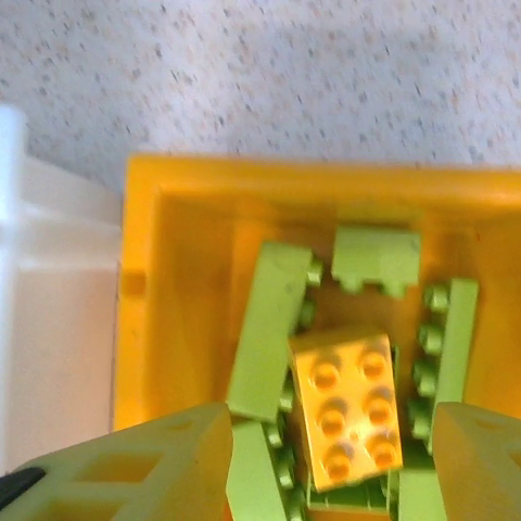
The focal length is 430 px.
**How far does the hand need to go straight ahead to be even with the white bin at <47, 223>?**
0.051 m

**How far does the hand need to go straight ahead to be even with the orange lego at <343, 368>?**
0.043 m

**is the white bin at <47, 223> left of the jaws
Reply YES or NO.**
YES

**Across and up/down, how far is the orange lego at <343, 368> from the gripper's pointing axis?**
0.004 m to the right / 0.020 m down

